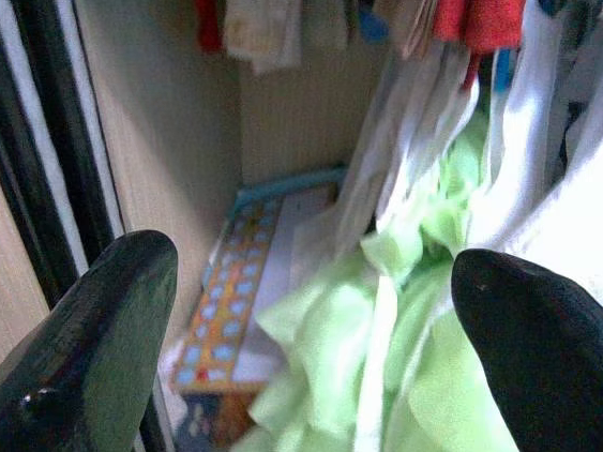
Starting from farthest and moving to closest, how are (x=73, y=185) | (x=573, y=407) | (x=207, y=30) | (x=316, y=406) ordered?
1. (x=207, y=30)
2. (x=316, y=406)
3. (x=73, y=185)
4. (x=573, y=407)

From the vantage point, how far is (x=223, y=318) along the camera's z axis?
0.648 m

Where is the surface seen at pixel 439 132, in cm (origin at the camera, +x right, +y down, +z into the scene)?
(10.7, -7.2, 34.1)

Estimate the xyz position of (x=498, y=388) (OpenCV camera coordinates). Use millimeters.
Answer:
(38, 31, 84)

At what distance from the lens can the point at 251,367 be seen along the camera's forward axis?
571mm

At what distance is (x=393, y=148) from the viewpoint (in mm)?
375

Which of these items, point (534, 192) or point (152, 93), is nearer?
point (534, 192)

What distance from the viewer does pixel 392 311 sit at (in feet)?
1.352

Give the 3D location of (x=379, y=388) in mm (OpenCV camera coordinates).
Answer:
(75, 156, 420)

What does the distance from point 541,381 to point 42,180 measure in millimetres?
347

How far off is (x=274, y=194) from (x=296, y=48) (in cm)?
35.0

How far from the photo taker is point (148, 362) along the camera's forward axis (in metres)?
0.083

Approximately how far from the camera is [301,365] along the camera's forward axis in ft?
1.404

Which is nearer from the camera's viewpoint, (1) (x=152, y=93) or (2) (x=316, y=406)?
(2) (x=316, y=406)

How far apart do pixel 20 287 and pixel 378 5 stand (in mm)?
394

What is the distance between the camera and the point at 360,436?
427mm

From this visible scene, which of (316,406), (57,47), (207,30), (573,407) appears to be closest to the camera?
(573,407)

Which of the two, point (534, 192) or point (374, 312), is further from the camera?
point (374, 312)

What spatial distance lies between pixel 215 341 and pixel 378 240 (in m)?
0.347

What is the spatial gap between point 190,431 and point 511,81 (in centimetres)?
58.3

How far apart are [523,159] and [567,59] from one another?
75 mm

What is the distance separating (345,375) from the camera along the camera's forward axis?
41.1 centimetres

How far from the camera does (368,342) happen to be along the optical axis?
0.416 m
